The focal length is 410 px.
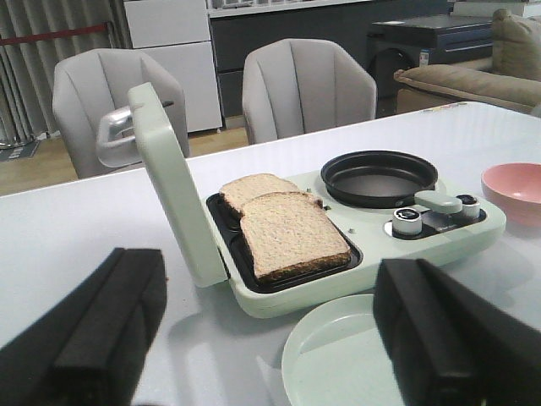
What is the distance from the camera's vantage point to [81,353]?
0.07 meters

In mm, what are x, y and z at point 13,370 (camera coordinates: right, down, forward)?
(-41, 30, 66)

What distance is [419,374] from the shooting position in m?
0.08

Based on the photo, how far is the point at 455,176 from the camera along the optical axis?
2.473ft

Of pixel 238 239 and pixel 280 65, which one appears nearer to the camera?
pixel 238 239

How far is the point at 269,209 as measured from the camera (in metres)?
0.52

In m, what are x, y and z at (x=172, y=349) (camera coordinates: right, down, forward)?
(-0.104, 0.174, 0.439)

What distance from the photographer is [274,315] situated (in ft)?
1.42

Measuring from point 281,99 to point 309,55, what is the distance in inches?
7.41

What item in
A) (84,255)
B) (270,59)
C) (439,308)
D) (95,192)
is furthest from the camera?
(270,59)

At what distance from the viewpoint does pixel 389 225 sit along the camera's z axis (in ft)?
1.67

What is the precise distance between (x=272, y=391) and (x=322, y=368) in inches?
2.03

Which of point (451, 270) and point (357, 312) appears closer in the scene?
point (357, 312)

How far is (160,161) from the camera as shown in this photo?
0.33 meters

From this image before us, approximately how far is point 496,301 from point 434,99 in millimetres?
1493

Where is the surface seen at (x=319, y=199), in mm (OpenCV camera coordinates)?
(65, 20, 553)

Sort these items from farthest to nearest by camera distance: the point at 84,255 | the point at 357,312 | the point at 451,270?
the point at 84,255 → the point at 451,270 → the point at 357,312

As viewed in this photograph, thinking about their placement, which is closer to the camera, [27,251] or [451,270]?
[451,270]

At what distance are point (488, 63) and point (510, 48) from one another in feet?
0.68

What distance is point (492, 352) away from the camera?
0.07 meters

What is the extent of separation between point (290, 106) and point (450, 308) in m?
1.43

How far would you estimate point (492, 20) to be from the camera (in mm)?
1885
